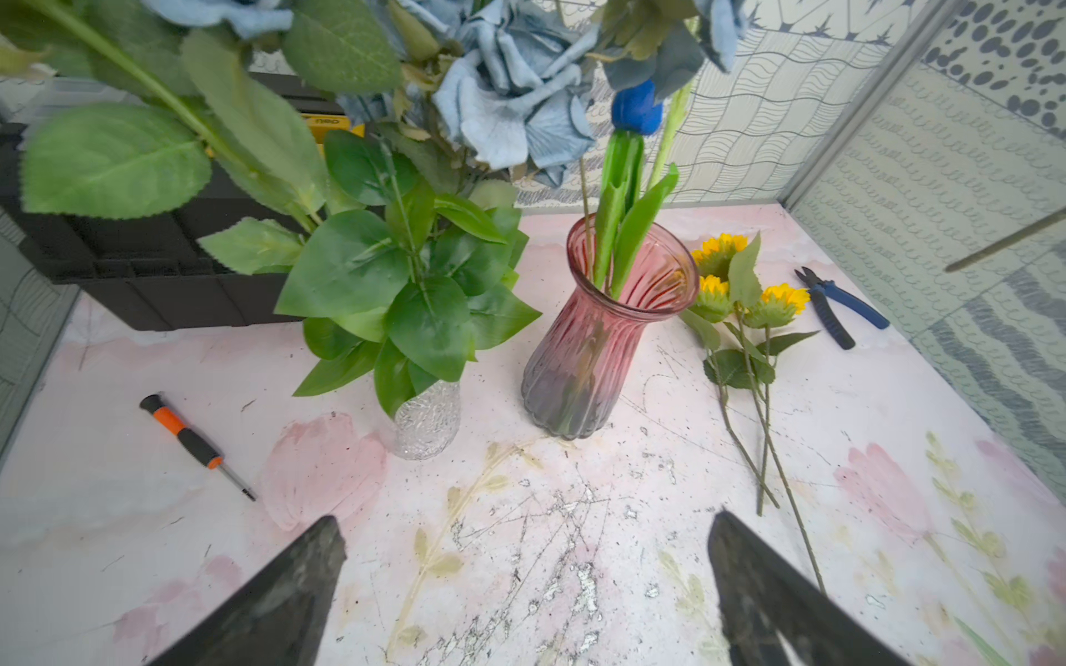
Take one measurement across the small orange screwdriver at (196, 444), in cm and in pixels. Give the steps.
Physical size: about 14.2 cm
Edges: (145, 397), (255, 499)
Size in the image = sqrt((255 - 145)^2 + (499 - 397)^2) = 150 px
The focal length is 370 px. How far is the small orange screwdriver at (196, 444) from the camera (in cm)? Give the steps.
Depth = focal length * physical size / size in the image = 370 * 14.2 / 150 = 35.0 cm
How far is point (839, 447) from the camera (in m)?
0.466
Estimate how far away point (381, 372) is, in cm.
19.0
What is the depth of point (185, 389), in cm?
37.3
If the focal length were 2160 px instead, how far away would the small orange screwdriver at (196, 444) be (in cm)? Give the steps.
Depth = focal length * physical size / size in the image = 2160 * 14.2 / 150 = 204.5 cm
